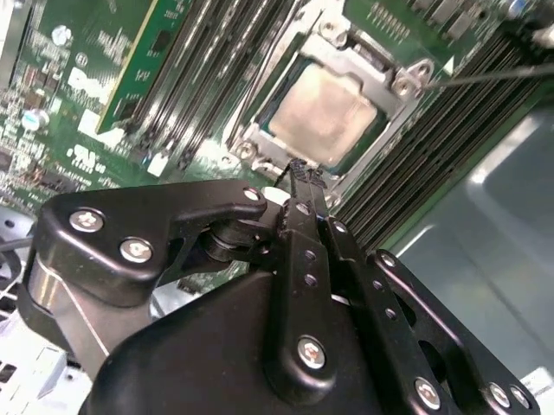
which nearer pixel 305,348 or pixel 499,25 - Pixel 305,348
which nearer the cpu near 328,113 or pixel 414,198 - The cpu near 328,113
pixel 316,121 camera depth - 17.0cm
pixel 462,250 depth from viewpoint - 17.6cm
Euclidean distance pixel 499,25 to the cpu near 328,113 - 8.8cm
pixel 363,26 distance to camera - 15.6cm
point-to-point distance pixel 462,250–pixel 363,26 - 12.1cm
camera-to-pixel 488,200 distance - 17.9cm
